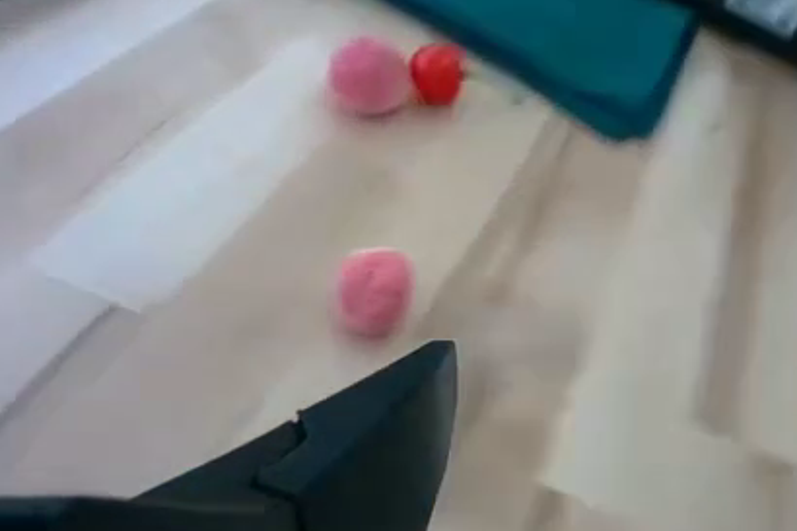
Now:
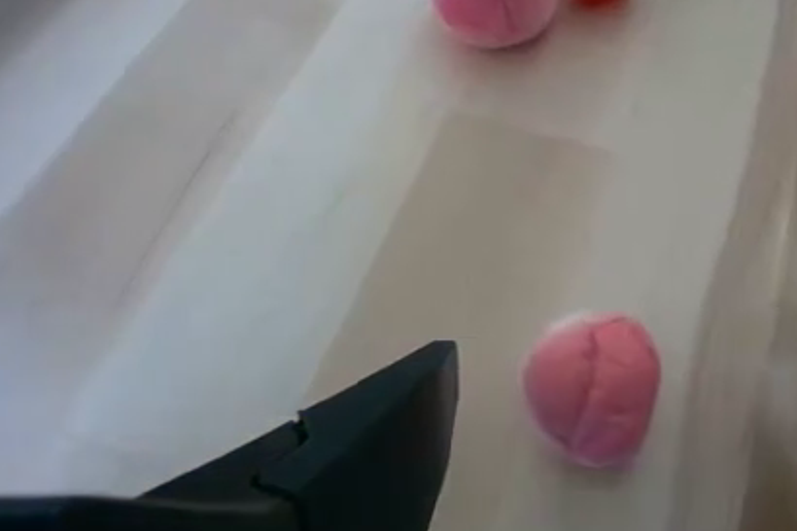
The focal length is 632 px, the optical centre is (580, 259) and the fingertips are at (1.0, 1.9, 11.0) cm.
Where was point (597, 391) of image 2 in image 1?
[373, 284]
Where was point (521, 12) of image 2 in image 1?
[383, 97]
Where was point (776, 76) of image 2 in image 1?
[526, 167]
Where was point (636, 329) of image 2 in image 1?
[403, 260]
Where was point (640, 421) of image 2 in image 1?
[394, 304]
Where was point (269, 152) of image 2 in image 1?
[198, 137]
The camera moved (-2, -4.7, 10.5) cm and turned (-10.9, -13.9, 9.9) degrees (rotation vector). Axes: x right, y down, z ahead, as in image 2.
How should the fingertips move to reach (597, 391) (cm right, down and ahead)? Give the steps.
In image 1: (373, 284)
Lens distortion: small
With the camera's turn undone = (373, 284) rotated by (10.9, 13.9, -9.9) degrees = (529, 186)
Parallax in y = 186 - 391 = -205 px
Pixels from centre = 186 - 259 = -73 px
Depth = (focal length * move down - pixels from centre * move ahead) / parallax = (632 * (-4.7) - (-73) * 10.5) / (-205) = (-2970.4 - (-766.5)) / (-205) = -2203.9 / (-205) = 10.8 cm
Right of the camera = (x - centre x) * depth / focal length = (597 - 580) * 10.8 / 632 = 0.3 cm
Down from the camera = (y - centre y) * depth / focal length = (391 - 259) * 10.8 / 632 = 2.3 cm
From the fingertips = (right, down, depth) - fingertips = (0.3, 2.3, 10.8) - (1.0, 1.9, 11.0) = (-0.7, 0.4, -0.2) cm
Between the fingers? yes
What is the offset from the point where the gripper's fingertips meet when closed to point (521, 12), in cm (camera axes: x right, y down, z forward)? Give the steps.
In image 1: (383, 97)
Lens distortion: small, but the parallax is too slight for a reliable depth
Depth ≈ 16.0 cm
Right of the camera = (x - centre x) * depth / focal length = (521 - 580) * 16.0 / 632 = -1.5 cm
Down from the camera = (y - centre y) * depth / focal length = (12 - 259) * 16.0 / 632 = -6.3 cm
From the fingertips = (right, down, depth) - fingertips = (-1.5, -6.3, 16.0) - (1.0, 1.9, 11.0) = (-2.5, -8.2, 5.0) cm
Between the fingers? no
